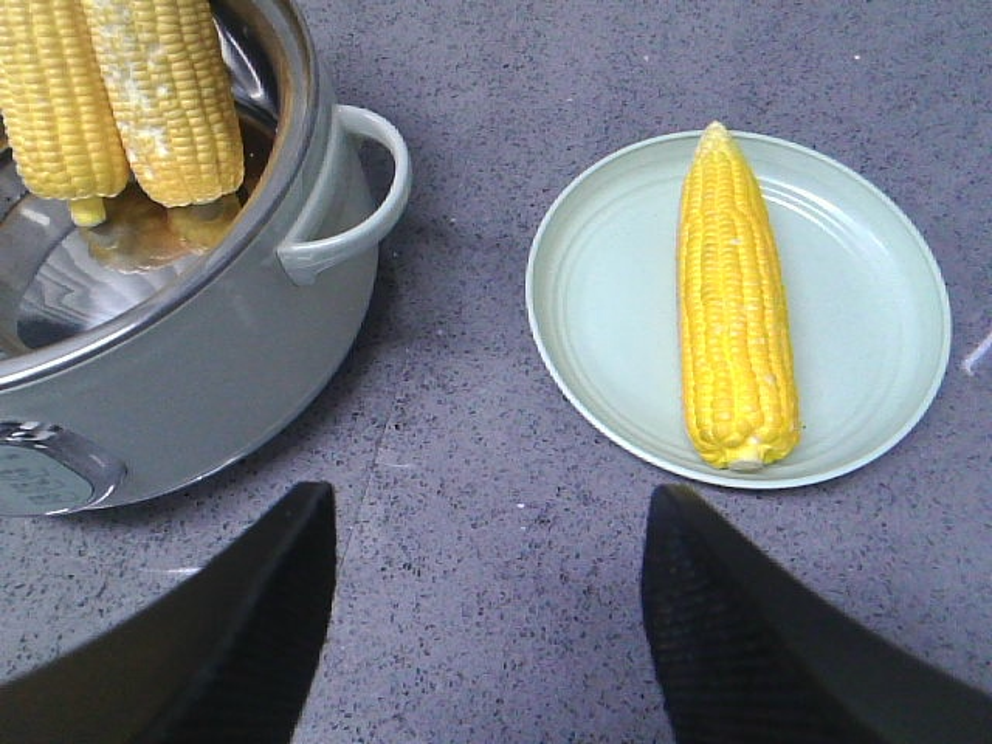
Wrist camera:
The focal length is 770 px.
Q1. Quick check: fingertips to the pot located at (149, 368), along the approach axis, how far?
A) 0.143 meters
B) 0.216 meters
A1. A

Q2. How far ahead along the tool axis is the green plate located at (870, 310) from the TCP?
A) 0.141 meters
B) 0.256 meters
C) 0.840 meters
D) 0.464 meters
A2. B

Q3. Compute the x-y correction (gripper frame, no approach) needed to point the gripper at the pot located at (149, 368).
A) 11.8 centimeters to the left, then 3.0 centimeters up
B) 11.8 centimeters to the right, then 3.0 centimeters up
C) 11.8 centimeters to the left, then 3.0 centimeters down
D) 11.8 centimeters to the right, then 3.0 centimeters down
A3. C

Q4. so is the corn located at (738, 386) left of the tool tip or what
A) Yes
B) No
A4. B

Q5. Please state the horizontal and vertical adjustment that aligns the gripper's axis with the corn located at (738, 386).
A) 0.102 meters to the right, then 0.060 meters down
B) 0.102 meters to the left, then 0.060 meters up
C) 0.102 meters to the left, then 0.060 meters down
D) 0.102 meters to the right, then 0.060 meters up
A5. A

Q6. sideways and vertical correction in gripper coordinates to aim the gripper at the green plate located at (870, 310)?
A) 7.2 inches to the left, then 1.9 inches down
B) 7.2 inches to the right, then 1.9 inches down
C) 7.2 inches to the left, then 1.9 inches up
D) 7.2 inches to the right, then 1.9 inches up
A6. B

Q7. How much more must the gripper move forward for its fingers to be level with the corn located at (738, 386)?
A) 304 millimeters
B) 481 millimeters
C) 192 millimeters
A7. C

